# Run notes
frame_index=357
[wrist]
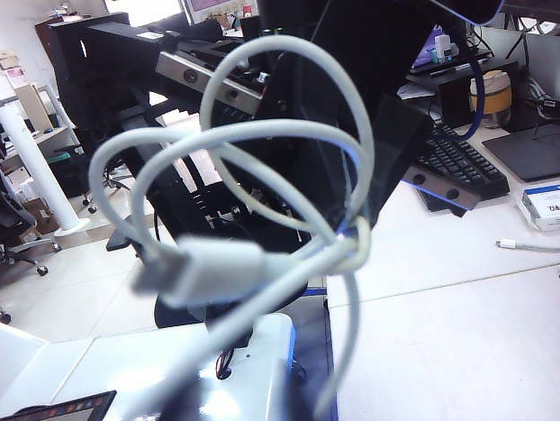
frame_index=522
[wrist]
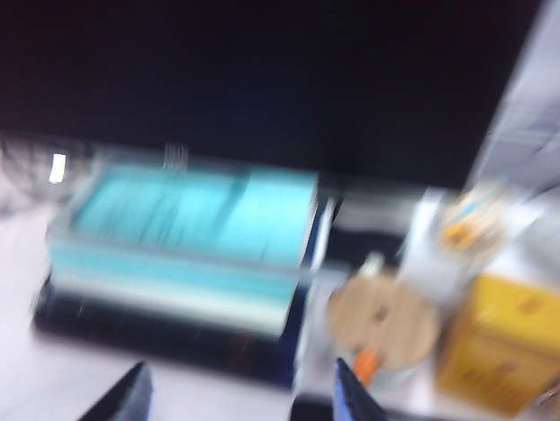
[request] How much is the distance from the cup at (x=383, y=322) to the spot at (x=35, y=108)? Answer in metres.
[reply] 0.382 metres.
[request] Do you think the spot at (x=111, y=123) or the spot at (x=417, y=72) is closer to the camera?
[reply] The spot at (x=417, y=72).
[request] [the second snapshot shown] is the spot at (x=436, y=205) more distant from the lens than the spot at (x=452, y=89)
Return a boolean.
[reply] True
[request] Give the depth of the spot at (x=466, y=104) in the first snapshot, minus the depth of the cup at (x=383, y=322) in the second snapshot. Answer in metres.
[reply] 0.666 metres.
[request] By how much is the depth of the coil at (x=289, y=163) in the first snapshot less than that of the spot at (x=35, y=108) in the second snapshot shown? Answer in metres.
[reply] 0.198 metres.
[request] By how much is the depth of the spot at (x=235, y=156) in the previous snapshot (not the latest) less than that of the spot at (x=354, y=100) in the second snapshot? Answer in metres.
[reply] 0.216 metres.
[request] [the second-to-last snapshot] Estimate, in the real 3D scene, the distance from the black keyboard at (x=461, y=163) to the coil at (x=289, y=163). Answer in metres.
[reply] 0.717 metres.
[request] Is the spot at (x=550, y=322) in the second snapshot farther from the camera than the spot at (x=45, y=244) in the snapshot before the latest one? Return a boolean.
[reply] False
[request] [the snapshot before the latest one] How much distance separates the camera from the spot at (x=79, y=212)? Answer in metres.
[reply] 3.818 metres.
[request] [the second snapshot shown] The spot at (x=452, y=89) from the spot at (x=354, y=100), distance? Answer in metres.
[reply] 0.071 metres.
